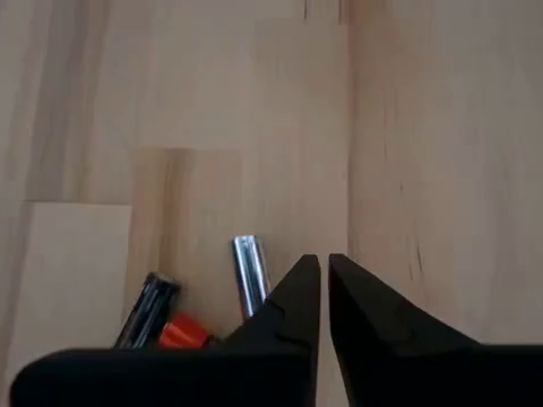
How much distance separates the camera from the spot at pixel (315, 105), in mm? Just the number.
166

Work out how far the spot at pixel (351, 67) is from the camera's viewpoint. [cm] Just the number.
16.9

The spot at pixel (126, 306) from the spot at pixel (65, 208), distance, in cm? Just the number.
5.0

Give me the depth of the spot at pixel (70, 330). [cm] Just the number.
15.1

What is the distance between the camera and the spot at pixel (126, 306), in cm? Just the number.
15.2

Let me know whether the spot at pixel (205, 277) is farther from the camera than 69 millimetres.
Yes

